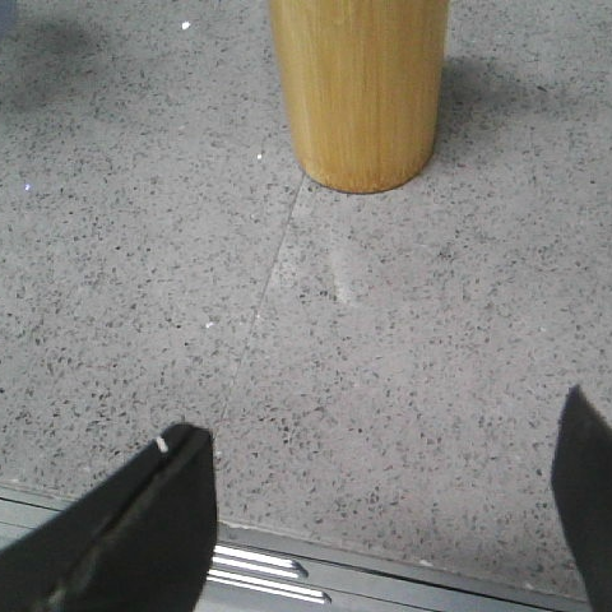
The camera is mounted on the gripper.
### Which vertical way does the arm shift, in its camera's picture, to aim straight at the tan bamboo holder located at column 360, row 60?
up

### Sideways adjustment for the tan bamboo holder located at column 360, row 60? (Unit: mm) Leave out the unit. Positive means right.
-8

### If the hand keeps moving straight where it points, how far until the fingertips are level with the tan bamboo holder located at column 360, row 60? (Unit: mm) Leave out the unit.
184

